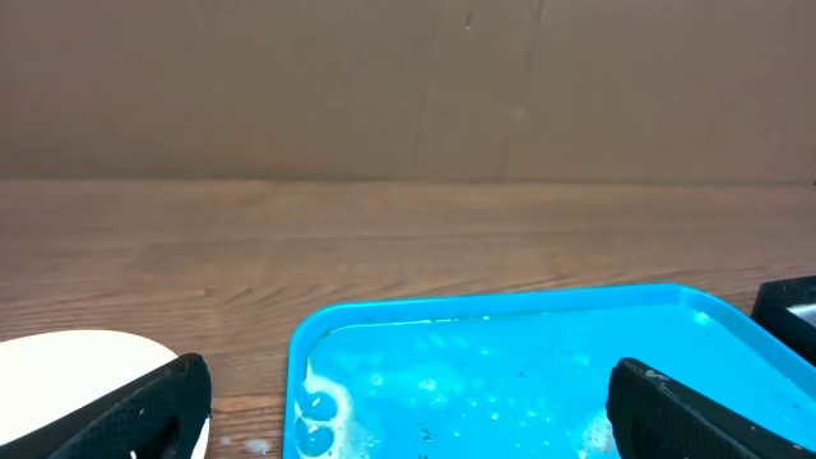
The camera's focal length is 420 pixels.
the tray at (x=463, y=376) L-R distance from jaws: Right by 0.041 metres
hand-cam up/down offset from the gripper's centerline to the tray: Down by 0.163 metres
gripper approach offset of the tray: 0.159 metres
